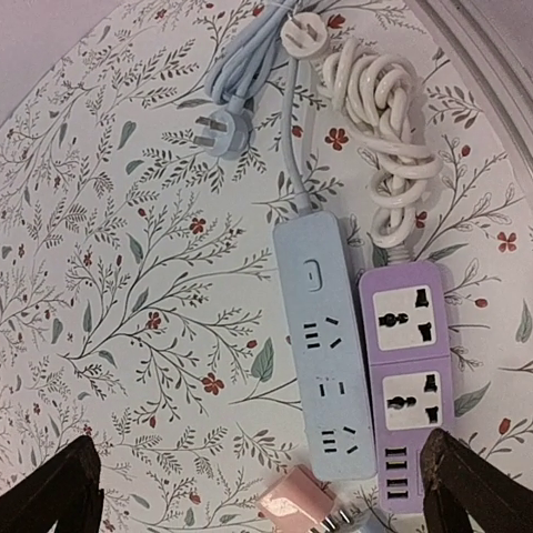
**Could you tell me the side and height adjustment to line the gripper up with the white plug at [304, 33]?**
3.3 cm to the right, 13.5 cm up

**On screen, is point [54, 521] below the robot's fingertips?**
yes

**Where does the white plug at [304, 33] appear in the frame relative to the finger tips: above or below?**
above

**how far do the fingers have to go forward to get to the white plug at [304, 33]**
20.3 cm

